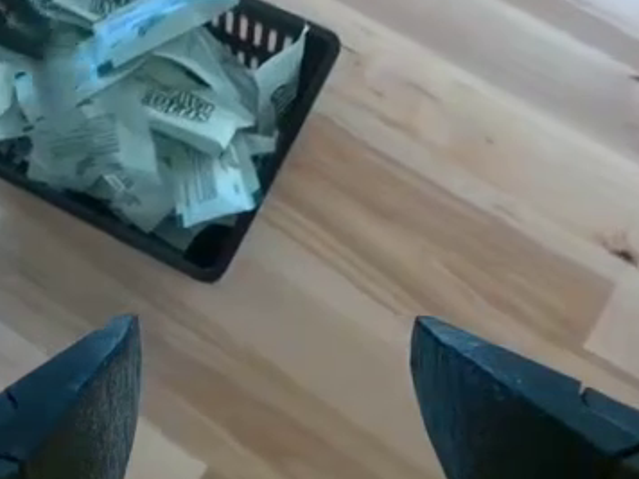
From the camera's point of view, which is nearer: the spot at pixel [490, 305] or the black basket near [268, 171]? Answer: The black basket near [268, 171] is nearer.
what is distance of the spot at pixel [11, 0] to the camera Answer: 23.9 cm from the camera.
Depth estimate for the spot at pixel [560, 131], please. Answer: The depth is 29.8 cm.
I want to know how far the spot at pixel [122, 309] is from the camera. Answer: 25.8 cm from the camera.
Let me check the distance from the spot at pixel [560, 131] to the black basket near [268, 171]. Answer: They're about 15.3 cm apart.
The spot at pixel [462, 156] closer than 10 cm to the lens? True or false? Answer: False
